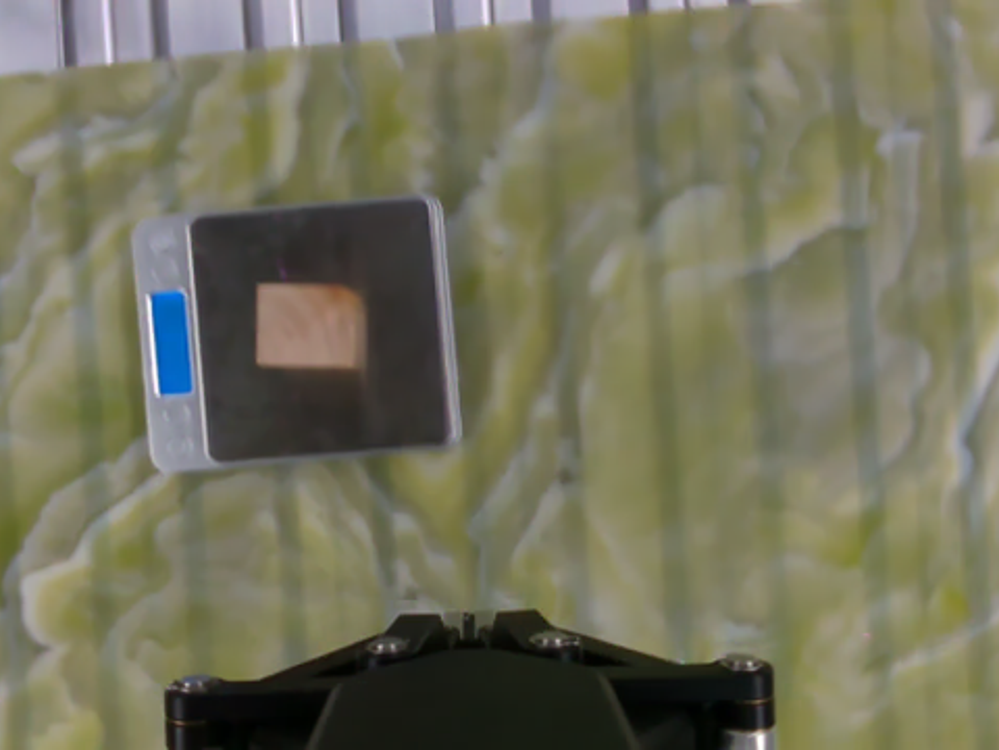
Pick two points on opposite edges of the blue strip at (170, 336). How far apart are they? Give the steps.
True size ≈ 4.2 cm
Edge pixels: (167, 291), (176, 395)
Apparent size = sqrt((176 - 167)^2 + (395 - 291)^2) = 104 px
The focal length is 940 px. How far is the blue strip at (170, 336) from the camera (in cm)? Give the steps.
Distance from the camera = focal length * true size / apparent size = 940 * 4.2 / 104 = 38.0 cm
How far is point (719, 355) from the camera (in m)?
0.387
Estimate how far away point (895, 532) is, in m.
0.384
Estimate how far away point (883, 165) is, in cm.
38.3
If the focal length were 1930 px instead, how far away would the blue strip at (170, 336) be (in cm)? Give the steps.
Distance from the camera = focal length * true size / apparent size = 1930 * 4.2 / 104 = 77.9 cm
